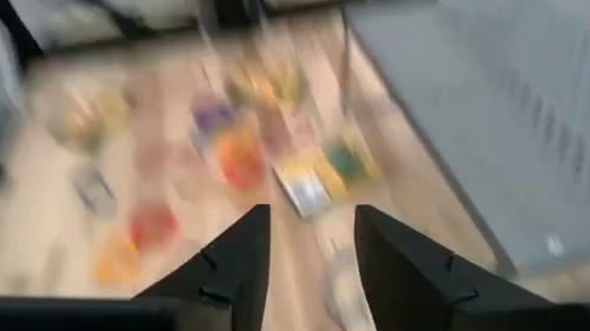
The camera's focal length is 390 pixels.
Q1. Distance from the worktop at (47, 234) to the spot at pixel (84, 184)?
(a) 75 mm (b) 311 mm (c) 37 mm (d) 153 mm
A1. (a)

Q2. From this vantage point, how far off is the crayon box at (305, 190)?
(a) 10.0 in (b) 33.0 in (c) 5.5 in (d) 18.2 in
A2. (d)

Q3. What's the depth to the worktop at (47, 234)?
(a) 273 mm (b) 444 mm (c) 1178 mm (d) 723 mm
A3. (b)

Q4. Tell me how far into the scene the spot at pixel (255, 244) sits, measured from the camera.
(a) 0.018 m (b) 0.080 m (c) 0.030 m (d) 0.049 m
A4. (b)

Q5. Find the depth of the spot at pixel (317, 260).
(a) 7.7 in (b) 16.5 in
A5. (b)

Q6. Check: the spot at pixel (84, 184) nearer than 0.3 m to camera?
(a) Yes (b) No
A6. (b)

